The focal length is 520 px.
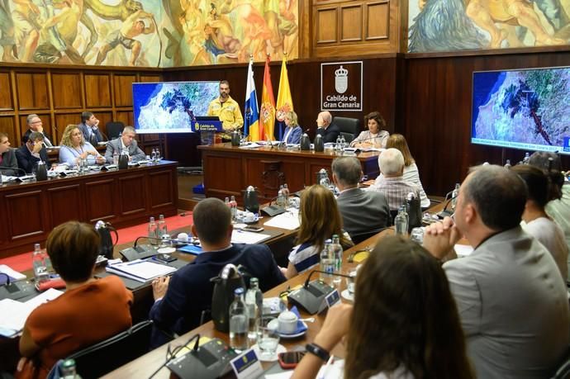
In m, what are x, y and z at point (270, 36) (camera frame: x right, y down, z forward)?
(-0.29, -3.02, 10.35)

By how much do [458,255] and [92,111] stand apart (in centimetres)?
932

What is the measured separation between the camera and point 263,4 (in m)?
10.4

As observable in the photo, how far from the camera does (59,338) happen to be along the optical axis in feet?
6.84

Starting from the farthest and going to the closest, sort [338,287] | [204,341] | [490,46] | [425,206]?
1. [490,46]
2. [425,206]
3. [338,287]
4. [204,341]

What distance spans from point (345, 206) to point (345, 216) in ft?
0.23

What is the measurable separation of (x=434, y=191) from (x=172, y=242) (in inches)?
241

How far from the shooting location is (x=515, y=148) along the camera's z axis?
7.20m

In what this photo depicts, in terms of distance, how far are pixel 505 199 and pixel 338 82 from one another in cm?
759

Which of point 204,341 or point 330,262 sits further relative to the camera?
point 330,262

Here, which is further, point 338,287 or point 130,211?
point 130,211

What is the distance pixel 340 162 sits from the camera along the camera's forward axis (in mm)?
3686

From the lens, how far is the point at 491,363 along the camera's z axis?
5.47 feet

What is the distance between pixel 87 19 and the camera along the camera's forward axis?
33.8 feet

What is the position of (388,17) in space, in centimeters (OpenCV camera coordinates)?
(169, -280, 855)

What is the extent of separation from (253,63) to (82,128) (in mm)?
3469

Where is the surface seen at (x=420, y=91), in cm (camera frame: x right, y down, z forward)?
(223, -161, 861)

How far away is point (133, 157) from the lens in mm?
7586

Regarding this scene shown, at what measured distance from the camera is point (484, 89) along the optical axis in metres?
7.63

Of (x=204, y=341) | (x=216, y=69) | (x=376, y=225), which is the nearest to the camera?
(x=204, y=341)

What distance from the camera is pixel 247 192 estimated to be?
14.1 feet

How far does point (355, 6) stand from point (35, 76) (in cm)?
596

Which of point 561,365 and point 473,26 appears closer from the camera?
point 561,365
